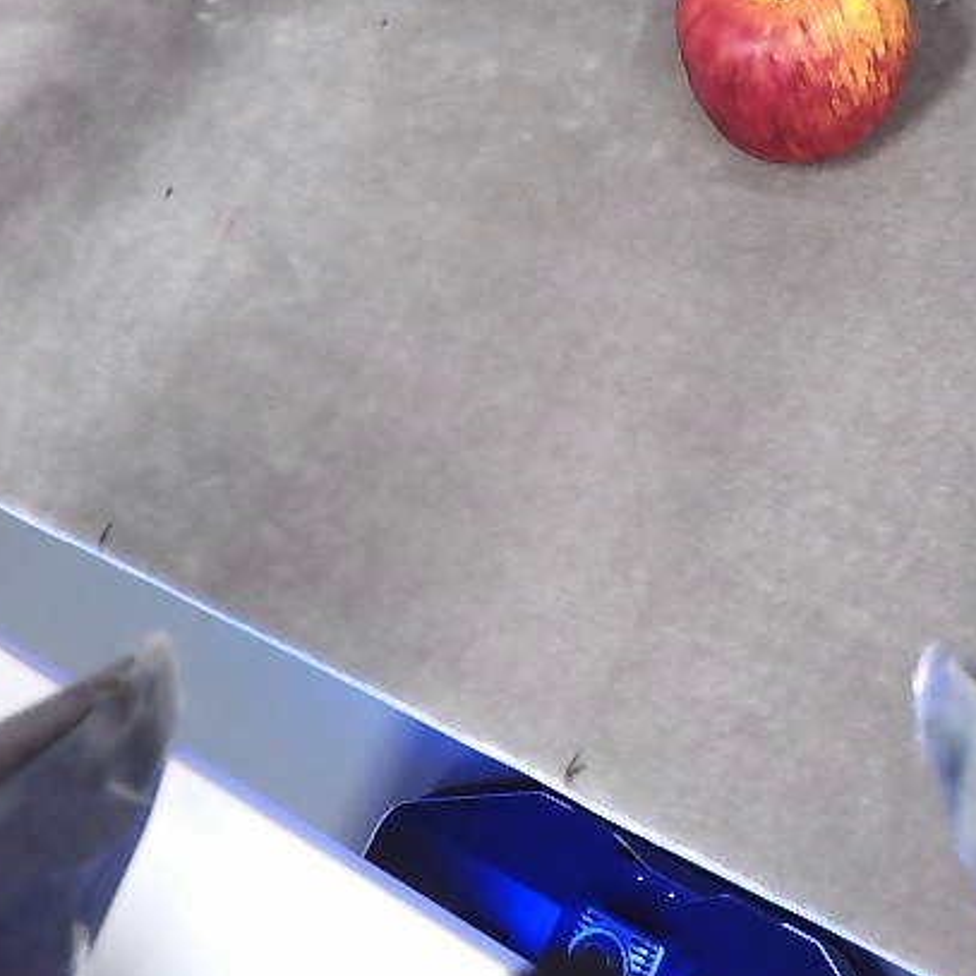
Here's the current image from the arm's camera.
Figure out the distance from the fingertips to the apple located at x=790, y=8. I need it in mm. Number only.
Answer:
260
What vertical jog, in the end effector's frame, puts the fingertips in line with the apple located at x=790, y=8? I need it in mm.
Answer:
up by 83
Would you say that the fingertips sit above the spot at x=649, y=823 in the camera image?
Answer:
yes
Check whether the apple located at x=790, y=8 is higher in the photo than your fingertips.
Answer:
yes
